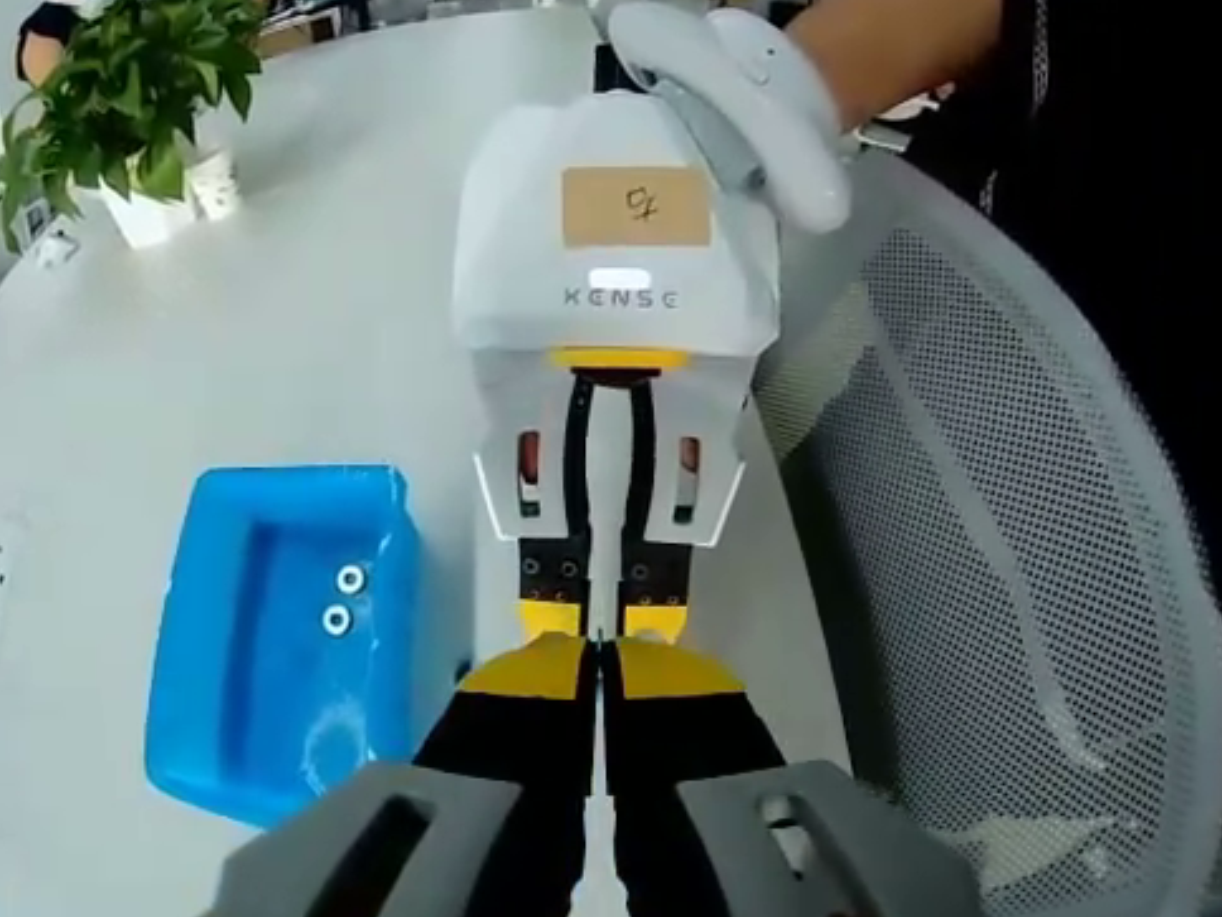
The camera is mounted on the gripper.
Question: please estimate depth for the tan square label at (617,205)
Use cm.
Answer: Depth: 8.5 centimetres.

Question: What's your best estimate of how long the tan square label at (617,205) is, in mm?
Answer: around 24 millimetres

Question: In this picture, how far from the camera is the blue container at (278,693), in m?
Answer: The camera is 0.196 metres from the blue container at (278,693).

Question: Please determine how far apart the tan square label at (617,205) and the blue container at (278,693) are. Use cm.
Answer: It comes to 26.0 centimetres.

